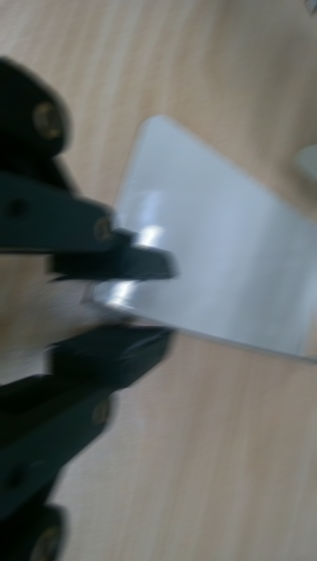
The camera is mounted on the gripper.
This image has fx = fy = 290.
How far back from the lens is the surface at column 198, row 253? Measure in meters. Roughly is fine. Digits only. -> 0.13
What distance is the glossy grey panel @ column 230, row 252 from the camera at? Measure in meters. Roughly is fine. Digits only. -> 0.14
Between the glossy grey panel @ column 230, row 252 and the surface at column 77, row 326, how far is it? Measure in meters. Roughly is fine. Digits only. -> 0.08
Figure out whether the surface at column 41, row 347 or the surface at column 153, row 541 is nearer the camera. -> surface at column 41, row 347
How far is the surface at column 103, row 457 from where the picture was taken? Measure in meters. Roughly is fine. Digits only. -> 0.11
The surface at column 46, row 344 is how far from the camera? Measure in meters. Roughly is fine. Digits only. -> 0.10
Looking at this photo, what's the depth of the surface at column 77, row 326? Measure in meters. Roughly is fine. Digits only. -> 0.10
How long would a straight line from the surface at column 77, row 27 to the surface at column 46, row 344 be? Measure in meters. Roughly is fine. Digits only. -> 0.12
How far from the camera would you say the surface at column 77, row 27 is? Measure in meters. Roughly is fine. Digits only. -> 0.11
